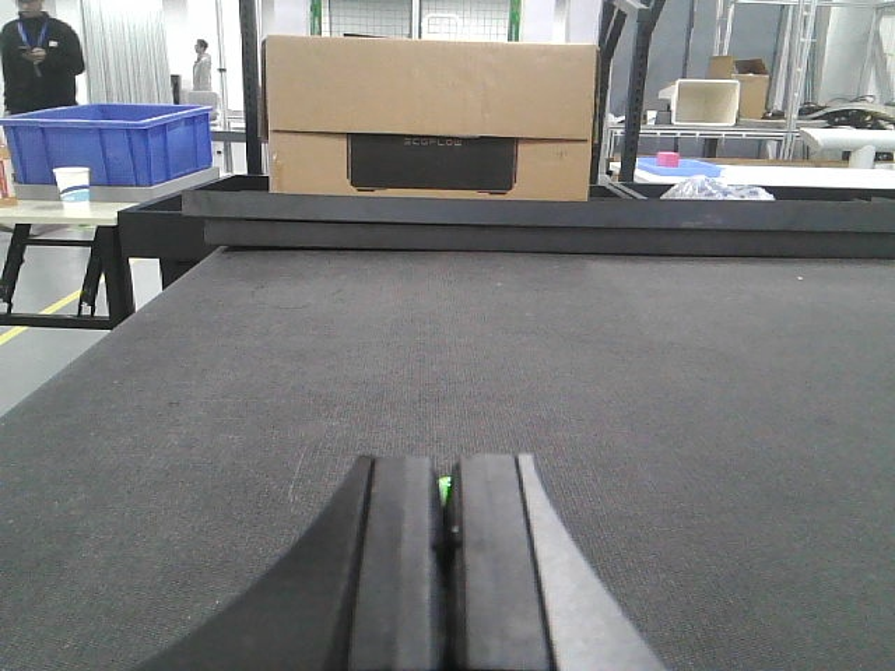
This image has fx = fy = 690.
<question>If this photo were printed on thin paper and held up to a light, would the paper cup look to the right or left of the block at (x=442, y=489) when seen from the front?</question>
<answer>left</answer>
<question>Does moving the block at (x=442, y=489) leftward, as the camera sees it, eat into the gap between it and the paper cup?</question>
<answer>yes</answer>
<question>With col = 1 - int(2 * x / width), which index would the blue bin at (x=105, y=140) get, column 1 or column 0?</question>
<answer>column 1</answer>
